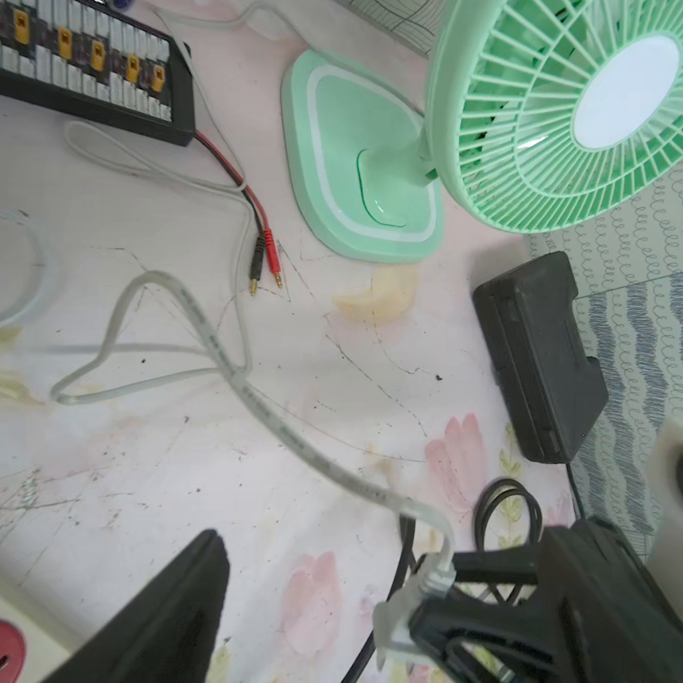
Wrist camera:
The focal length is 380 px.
Distance from the fingertips to the black case seen at (548, 378): 42.8 centimeters.
To bring the jaws onto the green fan seen at (575, 93) vertically in the wrist view, the gripper should travel 10.3 centimeters up.
For the fingertips to be even with the green fan seen at (575, 93), the arm must advance 18.5 centimeters.
